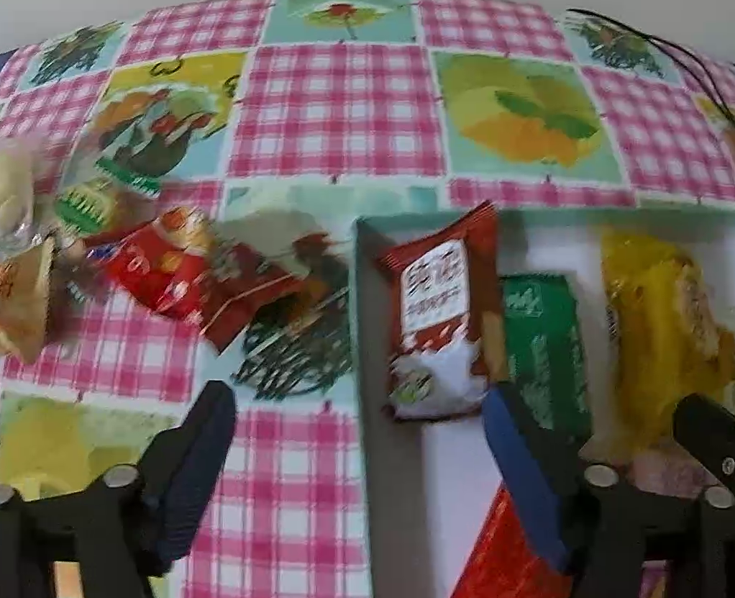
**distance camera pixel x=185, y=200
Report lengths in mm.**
224

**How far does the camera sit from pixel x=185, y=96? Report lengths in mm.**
255

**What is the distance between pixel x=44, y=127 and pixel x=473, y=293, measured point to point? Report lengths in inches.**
12.8

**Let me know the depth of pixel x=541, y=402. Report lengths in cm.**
15.6

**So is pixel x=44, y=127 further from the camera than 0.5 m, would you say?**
nope

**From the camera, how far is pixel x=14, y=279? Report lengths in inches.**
6.7

